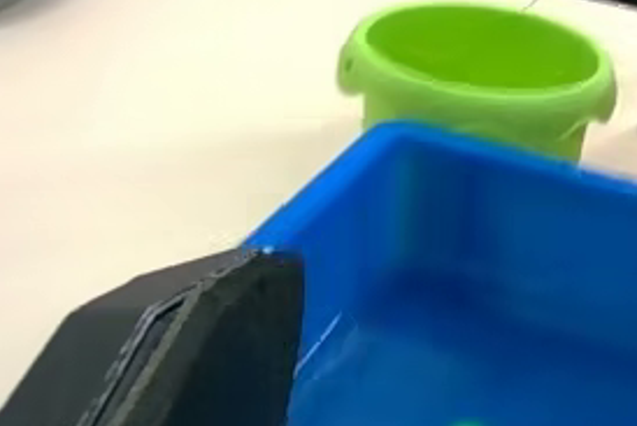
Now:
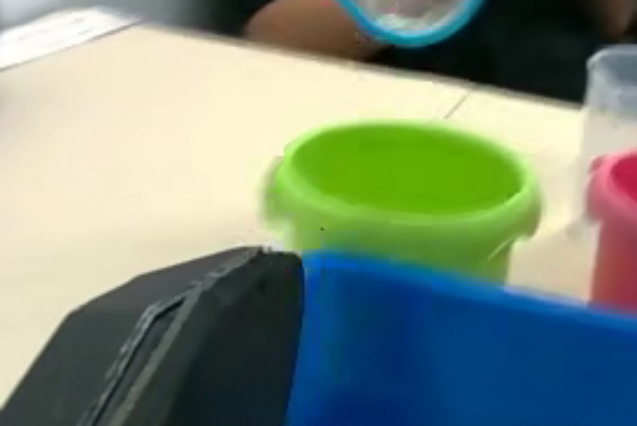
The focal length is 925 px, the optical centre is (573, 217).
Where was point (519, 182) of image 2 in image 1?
[595, 66]
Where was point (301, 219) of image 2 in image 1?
[374, 90]
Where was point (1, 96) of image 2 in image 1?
out of view
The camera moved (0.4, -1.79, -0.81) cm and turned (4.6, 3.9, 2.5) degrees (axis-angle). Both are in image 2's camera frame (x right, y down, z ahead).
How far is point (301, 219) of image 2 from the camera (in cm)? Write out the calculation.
In image 1: (374, 90)
Lens distortion: small
With the camera's turn undone = (374, 90) rotated by (-4.6, -3.9, -2.5) degrees = (305, 174)
Parallax in y = 174 − 219 = -45 px
Pixels from centre = 174 − 217 = -43 px
Depth = (focal length × move down − pixels from centre × move ahead) / parallax = (925 × (-1.79) − (-43) × (-0.81)) / (-45) = (-1655.75 − 34.83) / (-45) = -1690.58 / (-45) = 37.6 cm
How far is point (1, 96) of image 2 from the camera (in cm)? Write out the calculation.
In image 1: out of view, so can't triangulate
Depth by eye ≈ 68.4 cm
